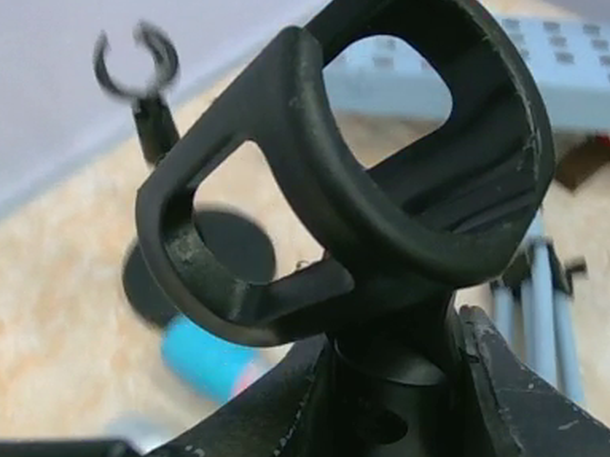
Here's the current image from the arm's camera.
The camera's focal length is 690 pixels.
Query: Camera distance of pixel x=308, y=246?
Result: 54.7 cm
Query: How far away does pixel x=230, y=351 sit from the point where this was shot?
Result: 44.7 cm
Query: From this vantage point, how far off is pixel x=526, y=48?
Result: 65.1 cm
